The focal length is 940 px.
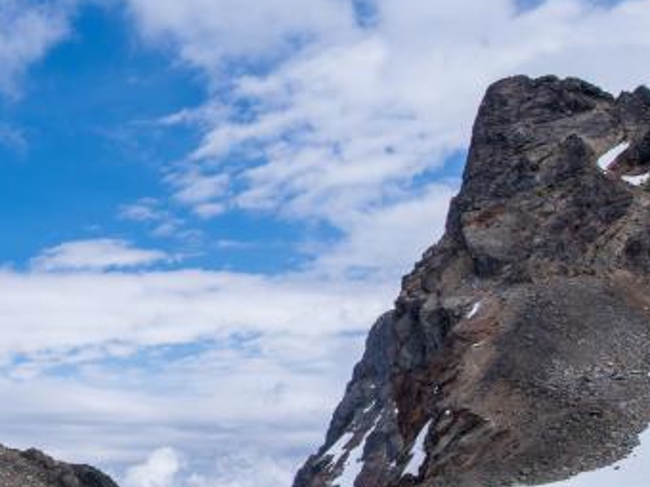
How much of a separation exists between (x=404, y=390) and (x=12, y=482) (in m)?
47.1

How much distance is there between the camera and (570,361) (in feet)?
193

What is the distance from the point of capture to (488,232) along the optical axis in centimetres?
7902

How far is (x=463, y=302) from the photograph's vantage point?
72556 mm

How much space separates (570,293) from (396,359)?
57.6 feet

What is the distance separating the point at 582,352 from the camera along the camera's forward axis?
59866 mm

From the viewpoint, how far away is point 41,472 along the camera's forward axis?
34278 millimetres

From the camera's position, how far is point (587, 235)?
245 feet

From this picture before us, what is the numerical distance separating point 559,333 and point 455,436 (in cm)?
1033

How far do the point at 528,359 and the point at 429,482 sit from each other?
11600mm

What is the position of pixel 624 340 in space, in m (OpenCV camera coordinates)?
(19.38, 6.33, 61.62)

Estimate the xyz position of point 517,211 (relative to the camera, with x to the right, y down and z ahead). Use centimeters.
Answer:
(1624, -273, 8027)

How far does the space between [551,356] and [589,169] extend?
26.3 metres

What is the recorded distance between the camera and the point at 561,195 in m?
79.4

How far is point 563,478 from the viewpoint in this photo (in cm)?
4570

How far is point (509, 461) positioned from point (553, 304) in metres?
17.9

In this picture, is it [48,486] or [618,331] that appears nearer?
[48,486]

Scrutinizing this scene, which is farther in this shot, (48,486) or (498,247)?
(498,247)

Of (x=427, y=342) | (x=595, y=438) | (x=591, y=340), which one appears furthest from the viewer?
(x=427, y=342)

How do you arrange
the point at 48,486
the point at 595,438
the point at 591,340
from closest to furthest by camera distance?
1. the point at 48,486
2. the point at 595,438
3. the point at 591,340

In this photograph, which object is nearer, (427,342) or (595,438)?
(595,438)

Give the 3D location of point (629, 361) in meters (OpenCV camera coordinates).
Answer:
(19.06, 7.43, 59.46)

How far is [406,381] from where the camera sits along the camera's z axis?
73.7 metres
